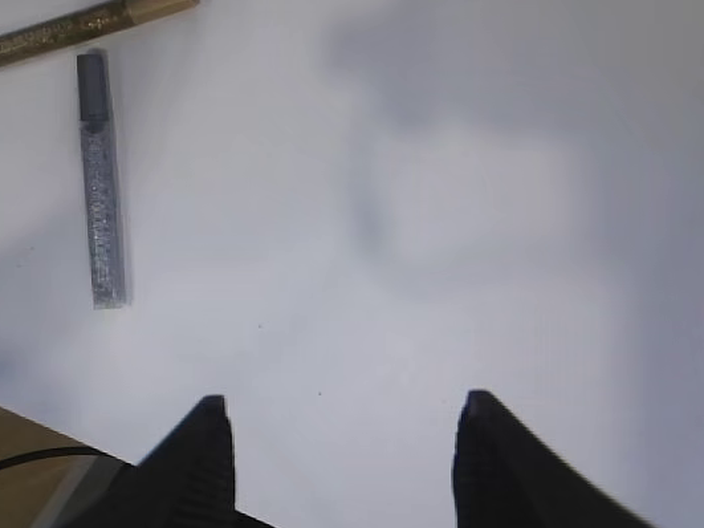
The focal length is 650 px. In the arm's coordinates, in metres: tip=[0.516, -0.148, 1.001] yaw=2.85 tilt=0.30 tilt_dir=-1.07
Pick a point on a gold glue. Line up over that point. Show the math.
Gold glue: at (82, 25)
Where the gripper would land: (422, 236)
Error right in the image ≈ -0.173 m
Error up in the image ≈ 0.101 m
Image right, in the arm's axes = (cos(yaw), sin(yaw)) = (cos(2.85), sin(2.85)) = (-0.958, 0.287)
Image up, in the arm's axes = (-sin(yaw), cos(yaw)) = (-0.287, -0.958)
Move = error right * image right + error up * image up = -0.173 * (-0.958, 0.287) + 0.101 * (-0.287, -0.958) = (0.137, -0.146) m
Goal = tip + move = (0.516, -0.148) + (0.137, -0.146) = (0.653, -0.294) m
Length of the move = sqrt(0.137^2 + (-0.146)^2) = 0.200 m
Already lined up (within 0.02 m)? 0.200 >= 0.02, so no
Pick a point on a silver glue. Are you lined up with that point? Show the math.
Silver glue: at (100, 181)
Where the gripper would land: (422, 236)
Error right in the image ≈ -0.167 m
Error up in the image ≈ 0.025 m
Image right, in the arm's axes = (cos(yaw), sin(yaw)) = (cos(2.85), sin(2.85)) = (-0.958, 0.287)
Image up, in the arm's axes = (-sin(yaw), cos(yaw)) = (-0.287, -0.958)
Move = error right * image right + error up * image up = -0.167 * (-0.958, 0.287) + 0.025 * (-0.287, -0.958) = (0.153, -0.072) m
Goal = tip + move = (0.516, -0.148) + (0.153, -0.072) = (0.669, -0.220) m
Length of the move = sqrt(0.153^2 + (-0.072)^2) = 0.169 m
Lined up (within 0.02 m)? 0.169 >= 0.02, so no
